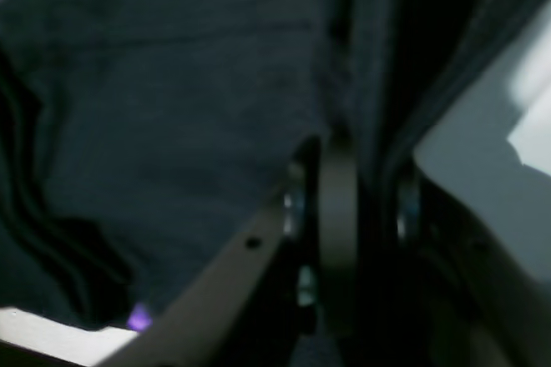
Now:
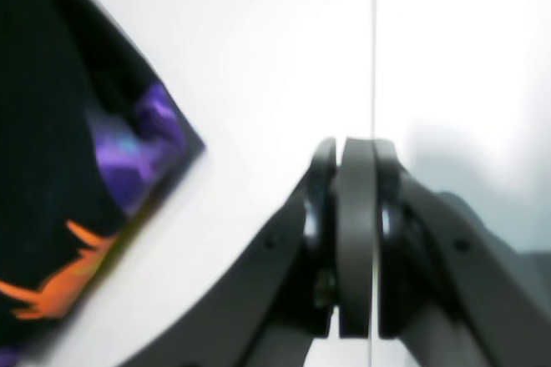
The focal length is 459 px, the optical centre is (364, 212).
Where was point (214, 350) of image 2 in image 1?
on the gripper
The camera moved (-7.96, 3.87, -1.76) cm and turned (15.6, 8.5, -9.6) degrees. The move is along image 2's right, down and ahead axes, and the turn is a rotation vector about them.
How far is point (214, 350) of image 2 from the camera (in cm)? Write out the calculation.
Same point in image 1: it moves with the camera, so can't triangulate
Depth ≈ 6.2 cm
